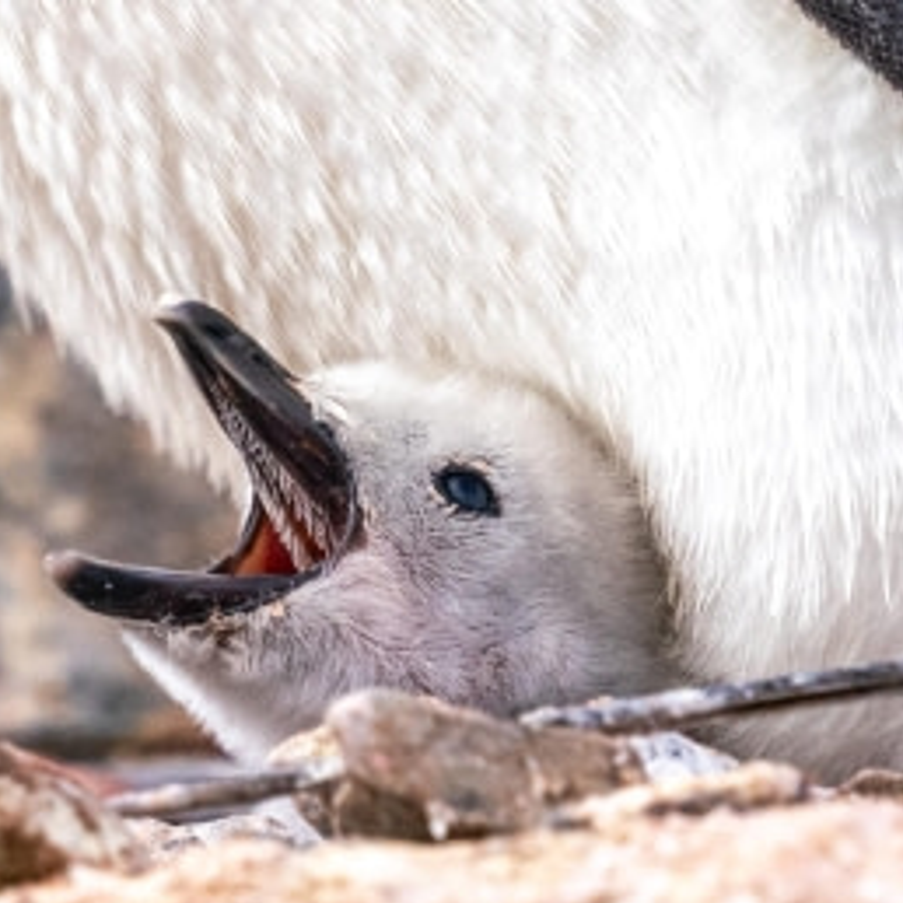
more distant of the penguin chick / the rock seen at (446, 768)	The penguin chick.
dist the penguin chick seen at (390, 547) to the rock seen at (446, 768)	14.9 centimeters.
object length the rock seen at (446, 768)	4.0 centimeters.
